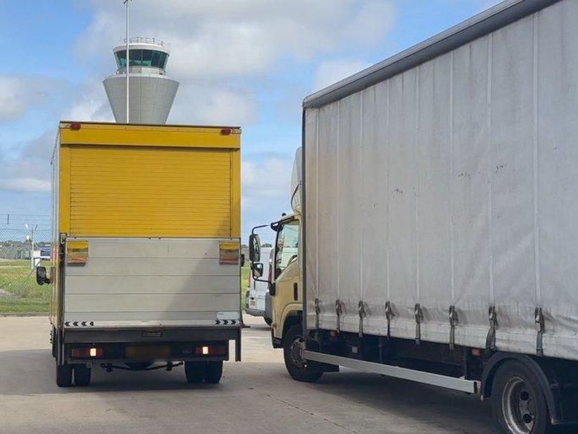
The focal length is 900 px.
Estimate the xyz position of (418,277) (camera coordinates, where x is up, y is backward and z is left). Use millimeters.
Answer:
(-614, -9168, -1314)

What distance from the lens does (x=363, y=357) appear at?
10845 mm

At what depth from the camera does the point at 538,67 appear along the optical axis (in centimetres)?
739

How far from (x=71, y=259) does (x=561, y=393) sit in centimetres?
658

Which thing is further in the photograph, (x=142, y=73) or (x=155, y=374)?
(x=142, y=73)

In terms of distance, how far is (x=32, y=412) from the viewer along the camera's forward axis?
10.0 meters

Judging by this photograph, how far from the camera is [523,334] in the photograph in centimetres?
749

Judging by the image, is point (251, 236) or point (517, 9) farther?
point (251, 236)

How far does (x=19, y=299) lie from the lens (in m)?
32.2

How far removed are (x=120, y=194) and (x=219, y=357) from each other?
2497mm

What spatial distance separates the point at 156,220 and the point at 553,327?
6112mm

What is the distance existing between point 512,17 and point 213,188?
5.40 meters

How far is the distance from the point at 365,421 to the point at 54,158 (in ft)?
20.4

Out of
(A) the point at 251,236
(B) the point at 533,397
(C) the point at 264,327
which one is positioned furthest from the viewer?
(C) the point at 264,327

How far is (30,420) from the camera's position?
9527mm

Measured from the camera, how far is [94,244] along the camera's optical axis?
11.6m

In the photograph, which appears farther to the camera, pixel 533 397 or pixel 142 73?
pixel 142 73

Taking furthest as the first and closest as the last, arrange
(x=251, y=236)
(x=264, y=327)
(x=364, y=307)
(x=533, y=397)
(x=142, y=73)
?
(x=142, y=73), (x=264, y=327), (x=251, y=236), (x=364, y=307), (x=533, y=397)

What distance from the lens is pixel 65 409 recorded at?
10.3 meters

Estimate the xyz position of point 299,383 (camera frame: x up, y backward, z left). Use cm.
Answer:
(-235, -1278, -14)

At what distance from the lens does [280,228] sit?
528 inches

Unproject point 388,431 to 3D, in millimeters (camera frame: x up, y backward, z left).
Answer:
(-2135, -8996, -988)

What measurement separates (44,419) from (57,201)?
3.25 meters
